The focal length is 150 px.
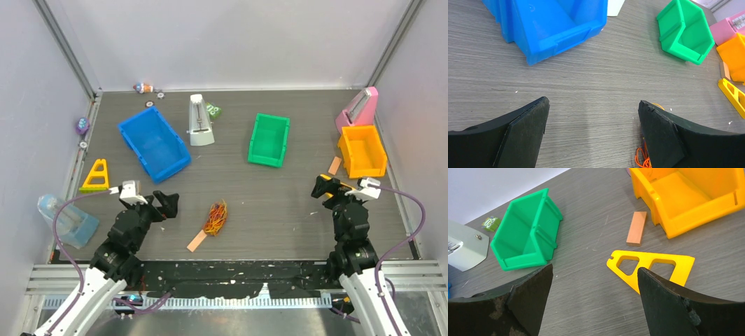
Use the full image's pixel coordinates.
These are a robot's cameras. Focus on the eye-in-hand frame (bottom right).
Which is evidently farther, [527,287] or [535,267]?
[535,267]

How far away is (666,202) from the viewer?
30.5 centimetres

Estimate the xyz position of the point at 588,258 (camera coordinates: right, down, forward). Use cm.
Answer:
(-1.9, 1.2, 31.1)

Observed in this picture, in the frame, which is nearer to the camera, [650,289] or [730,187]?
[650,289]

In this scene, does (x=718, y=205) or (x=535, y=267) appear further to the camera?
(x=535, y=267)

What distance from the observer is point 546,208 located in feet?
1.13

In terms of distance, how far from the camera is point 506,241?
0.35 meters

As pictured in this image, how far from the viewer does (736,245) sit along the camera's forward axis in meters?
0.22

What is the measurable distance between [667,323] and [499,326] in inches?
3.48

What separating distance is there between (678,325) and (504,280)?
0.40 meters

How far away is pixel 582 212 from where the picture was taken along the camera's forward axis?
0.39 metres

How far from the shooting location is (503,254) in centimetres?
34.1

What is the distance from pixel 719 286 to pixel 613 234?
0.635ft

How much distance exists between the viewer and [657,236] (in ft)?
0.91

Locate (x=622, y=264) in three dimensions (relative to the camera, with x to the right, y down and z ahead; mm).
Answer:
(45, 23, 274)

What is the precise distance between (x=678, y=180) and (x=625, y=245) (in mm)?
186

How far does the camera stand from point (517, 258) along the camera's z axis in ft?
1.06

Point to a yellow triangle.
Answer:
(651, 267)
